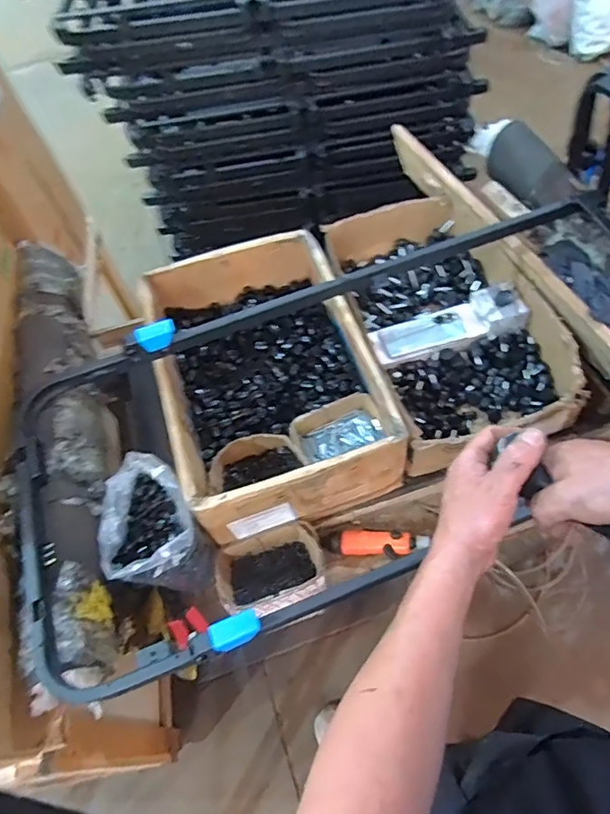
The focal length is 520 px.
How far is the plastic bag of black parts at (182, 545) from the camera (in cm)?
82.2
